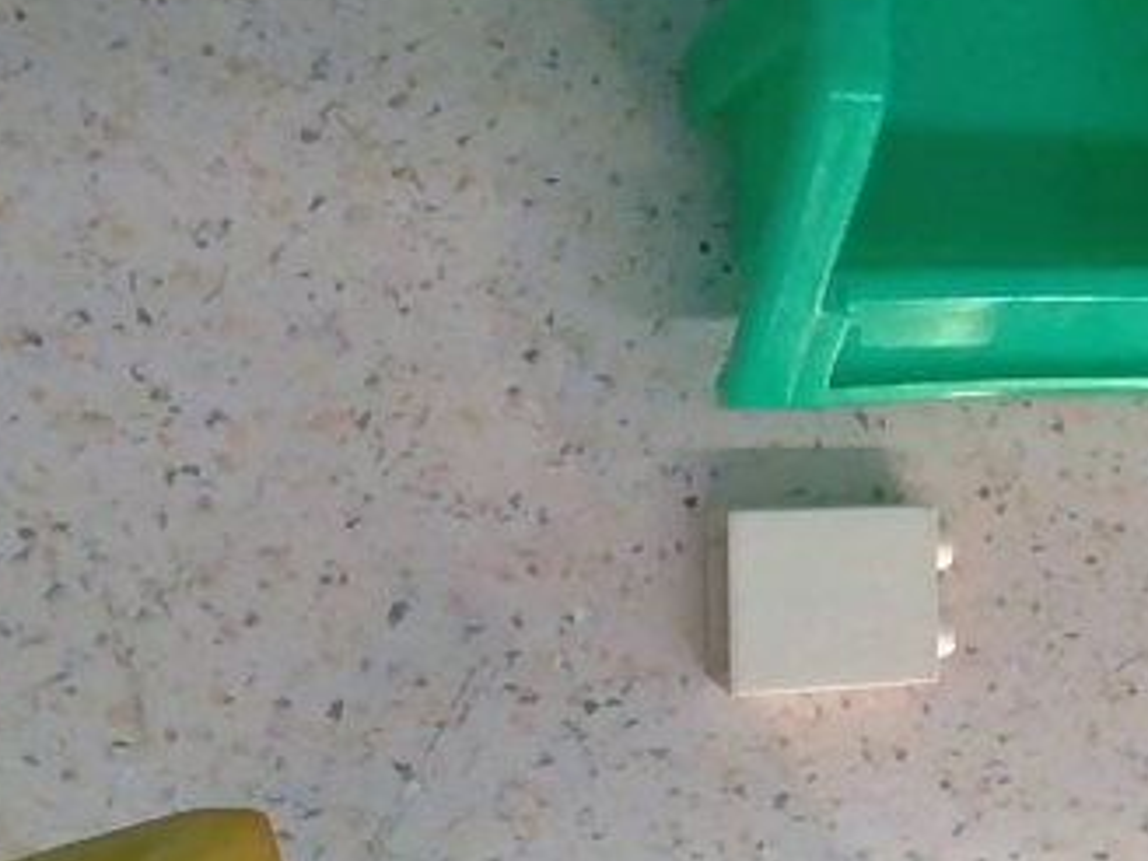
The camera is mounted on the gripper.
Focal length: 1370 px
### Is the white lego near (824,593) narrow enough for the robot's fingers, which open to 3 inches? (Y/N)
Y

### Which way should someone move the white lego near (824,593) so it appears centred left-to-right in the photo, with the camera unchanged?
Left

